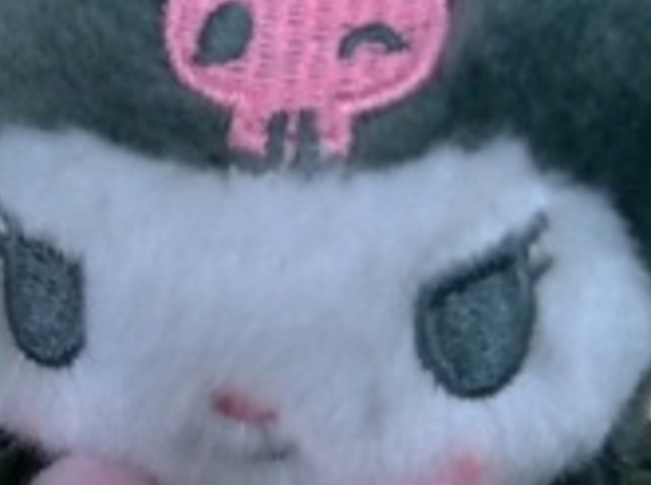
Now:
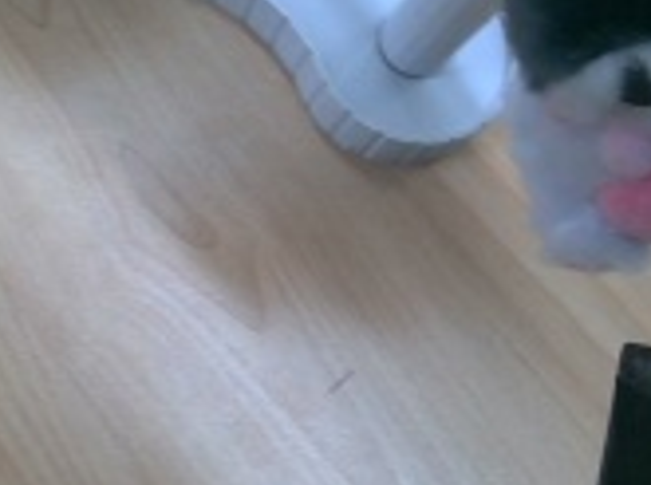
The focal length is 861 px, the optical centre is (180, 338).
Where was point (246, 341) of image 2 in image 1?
hidden
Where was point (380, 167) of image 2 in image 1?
hidden
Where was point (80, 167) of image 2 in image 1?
hidden
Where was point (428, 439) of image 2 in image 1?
hidden
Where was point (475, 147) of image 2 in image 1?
hidden
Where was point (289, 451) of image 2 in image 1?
hidden
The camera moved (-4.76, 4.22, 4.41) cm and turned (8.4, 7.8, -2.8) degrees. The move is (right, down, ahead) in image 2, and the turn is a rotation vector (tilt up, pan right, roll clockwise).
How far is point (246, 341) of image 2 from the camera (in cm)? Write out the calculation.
In image 1: hidden, so can't triangulate
Depth ≈ 22.5 cm
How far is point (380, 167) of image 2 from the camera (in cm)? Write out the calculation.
In image 1: hidden, so can't triangulate
Depth ≈ 23.6 cm
